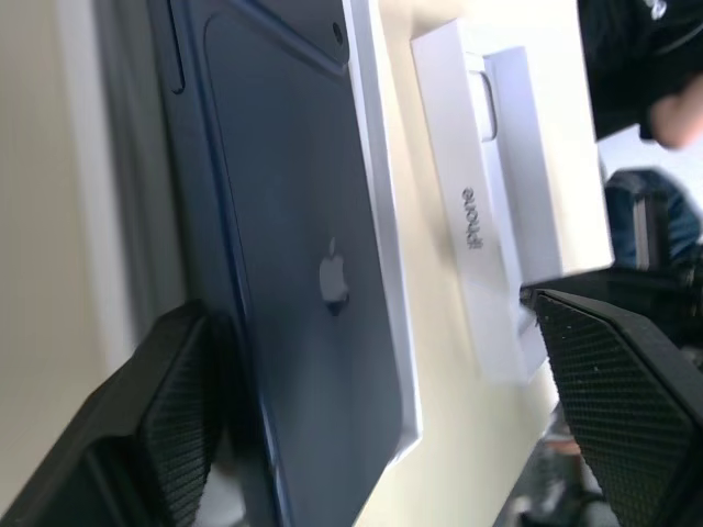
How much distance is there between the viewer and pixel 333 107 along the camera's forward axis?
5.08 inches

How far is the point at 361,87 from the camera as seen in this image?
171 mm

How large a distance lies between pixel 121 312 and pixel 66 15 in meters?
0.061

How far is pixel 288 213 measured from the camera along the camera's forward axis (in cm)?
9.7

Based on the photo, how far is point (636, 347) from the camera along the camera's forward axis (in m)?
0.067

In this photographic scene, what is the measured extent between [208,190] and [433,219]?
0.147 meters

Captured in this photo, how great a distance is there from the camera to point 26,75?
83mm

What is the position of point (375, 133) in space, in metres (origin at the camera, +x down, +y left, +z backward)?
(-0.053, -0.009, -0.173)

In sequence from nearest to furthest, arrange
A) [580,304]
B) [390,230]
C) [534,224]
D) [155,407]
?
[155,407] < [580,304] < [390,230] < [534,224]

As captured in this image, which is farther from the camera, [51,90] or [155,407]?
[51,90]

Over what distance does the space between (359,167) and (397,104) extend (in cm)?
6.1

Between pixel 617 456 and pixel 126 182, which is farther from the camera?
pixel 126 182

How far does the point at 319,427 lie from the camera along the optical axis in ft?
0.313

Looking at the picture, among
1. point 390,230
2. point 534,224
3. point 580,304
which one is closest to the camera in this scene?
point 580,304

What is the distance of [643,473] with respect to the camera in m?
0.066

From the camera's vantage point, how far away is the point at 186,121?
0.256 feet

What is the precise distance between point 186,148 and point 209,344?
3.6 centimetres

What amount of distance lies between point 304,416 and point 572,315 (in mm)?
58

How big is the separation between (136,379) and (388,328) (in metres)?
0.094

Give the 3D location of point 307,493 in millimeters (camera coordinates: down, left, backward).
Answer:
(47, 9, -88)

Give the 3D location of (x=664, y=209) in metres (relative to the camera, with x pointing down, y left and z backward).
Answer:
(-0.026, -0.144, -0.198)

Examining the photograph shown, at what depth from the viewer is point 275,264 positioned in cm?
8.9
